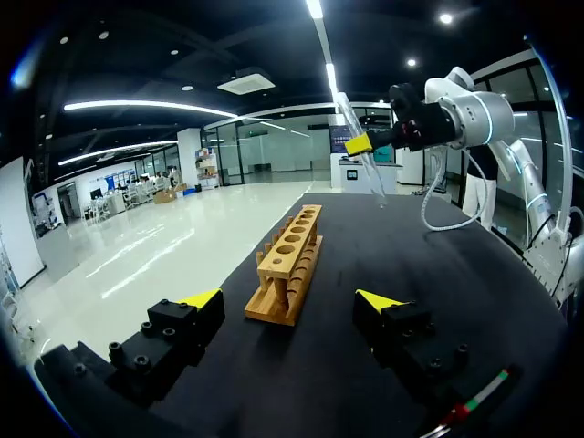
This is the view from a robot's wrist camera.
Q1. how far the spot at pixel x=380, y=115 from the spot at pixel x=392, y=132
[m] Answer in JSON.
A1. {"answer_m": 6.14}

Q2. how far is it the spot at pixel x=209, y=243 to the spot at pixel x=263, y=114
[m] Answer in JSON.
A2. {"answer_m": 4.69}

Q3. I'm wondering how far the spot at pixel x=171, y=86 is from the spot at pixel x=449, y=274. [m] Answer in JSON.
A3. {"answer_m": 4.39}

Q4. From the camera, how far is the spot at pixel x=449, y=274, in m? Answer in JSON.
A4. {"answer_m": 0.26}

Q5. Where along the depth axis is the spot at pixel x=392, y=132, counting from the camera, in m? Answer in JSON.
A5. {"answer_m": 0.24}

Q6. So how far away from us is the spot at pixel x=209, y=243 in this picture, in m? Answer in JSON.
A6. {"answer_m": 2.54}

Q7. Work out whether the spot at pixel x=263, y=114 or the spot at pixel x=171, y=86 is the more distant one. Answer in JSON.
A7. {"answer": "spot at pixel x=263, y=114"}

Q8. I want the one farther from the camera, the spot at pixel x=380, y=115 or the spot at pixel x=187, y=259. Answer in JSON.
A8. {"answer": "spot at pixel x=380, y=115"}

